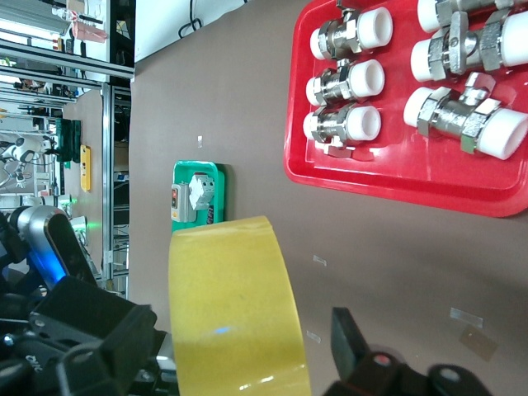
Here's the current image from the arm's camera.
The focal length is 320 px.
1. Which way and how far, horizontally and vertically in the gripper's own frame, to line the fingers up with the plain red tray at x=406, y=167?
The gripper should go 7.0 inches to the right and 2.9 inches up.
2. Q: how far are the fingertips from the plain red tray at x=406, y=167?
It's 11.5 inches.
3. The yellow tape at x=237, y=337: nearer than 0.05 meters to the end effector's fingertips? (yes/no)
Yes.
